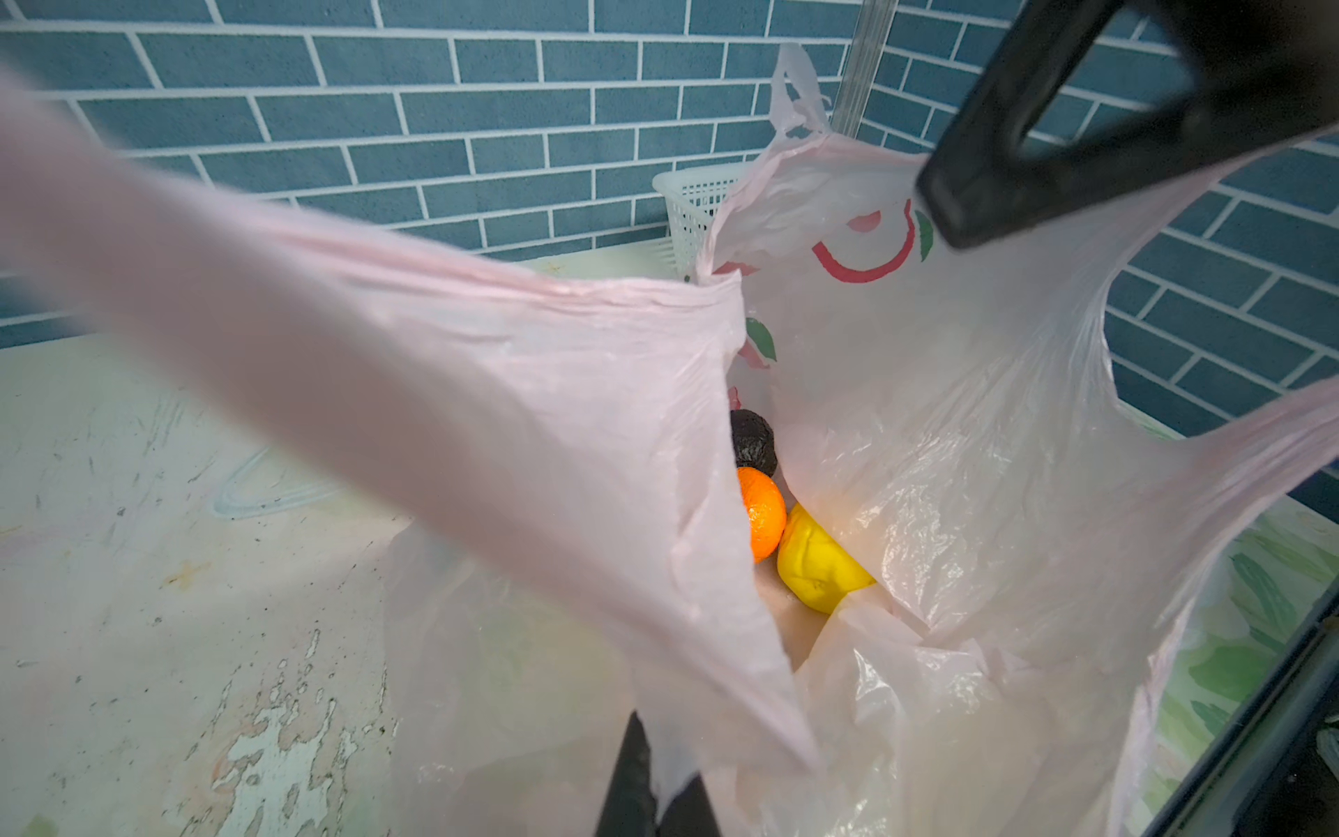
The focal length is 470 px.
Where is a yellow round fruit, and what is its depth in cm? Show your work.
Position in the image: (820, 570)
Opposite edges: (790, 588), (836, 542)
Size in pixels = √((836 − 790)² + (588 − 542)²) = 65 px
Real size ≈ 4.0 cm
Depth = focal length × real size ÷ size in pixels = 470 × 4.0 ÷ 65 = 28.9 cm
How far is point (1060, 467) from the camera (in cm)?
20.6
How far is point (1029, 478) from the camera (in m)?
0.216
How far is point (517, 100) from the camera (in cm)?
54.3
